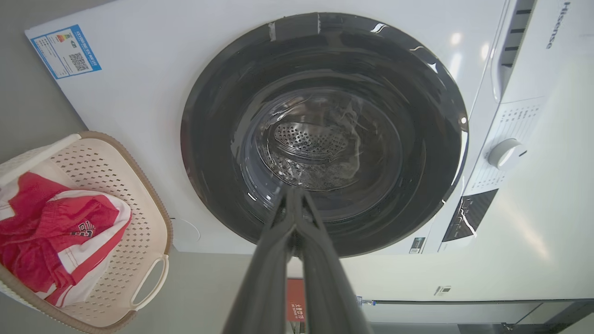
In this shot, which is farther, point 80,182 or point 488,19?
point 80,182

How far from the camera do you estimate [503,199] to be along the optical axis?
0.513m

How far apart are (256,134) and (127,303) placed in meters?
0.384

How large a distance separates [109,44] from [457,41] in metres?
0.513

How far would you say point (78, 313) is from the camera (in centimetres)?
35.4

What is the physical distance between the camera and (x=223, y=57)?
31.9cm

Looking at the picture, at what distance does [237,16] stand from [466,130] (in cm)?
37.5

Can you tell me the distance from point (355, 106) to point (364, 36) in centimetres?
11.8

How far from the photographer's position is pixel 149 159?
0.474 m

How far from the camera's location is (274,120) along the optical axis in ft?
1.405

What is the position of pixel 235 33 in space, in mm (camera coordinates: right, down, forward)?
(-85, -178, 316)

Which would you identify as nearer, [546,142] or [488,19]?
[488,19]

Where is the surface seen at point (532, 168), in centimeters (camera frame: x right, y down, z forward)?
(49.5, 1.8, 45.1)

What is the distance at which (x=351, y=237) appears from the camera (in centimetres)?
50.3

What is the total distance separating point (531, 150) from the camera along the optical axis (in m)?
0.425

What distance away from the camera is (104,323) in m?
0.347

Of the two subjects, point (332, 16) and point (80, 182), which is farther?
point (80, 182)

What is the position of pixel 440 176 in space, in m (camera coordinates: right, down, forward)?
(0.250, 0.029, 0.388)

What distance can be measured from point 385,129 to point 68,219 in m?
0.541

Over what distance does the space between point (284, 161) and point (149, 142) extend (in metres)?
0.276

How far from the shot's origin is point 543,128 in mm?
394
